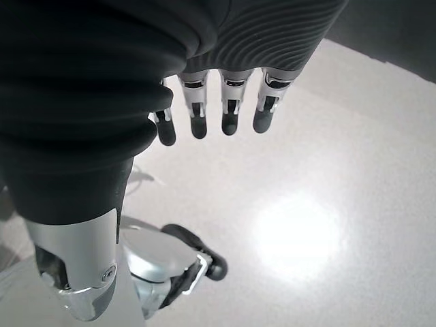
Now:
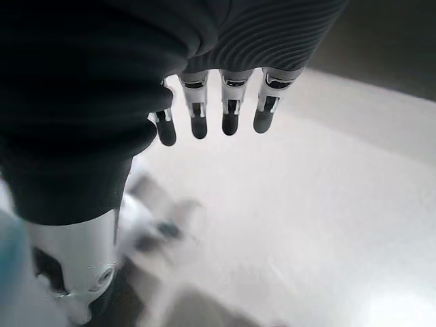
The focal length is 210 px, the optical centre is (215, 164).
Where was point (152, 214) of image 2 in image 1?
hidden
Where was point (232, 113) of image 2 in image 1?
on the gripper
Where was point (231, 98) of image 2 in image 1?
on the gripper
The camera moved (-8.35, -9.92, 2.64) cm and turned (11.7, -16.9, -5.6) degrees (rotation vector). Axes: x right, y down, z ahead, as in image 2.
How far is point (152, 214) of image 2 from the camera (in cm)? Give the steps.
In image 1: hidden, so can't triangulate
Depth ≈ 63.4 cm
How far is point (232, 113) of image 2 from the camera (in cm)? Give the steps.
In image 1: it moves with the camera, so can't triangulate
Depth ≈ 17.1 cm
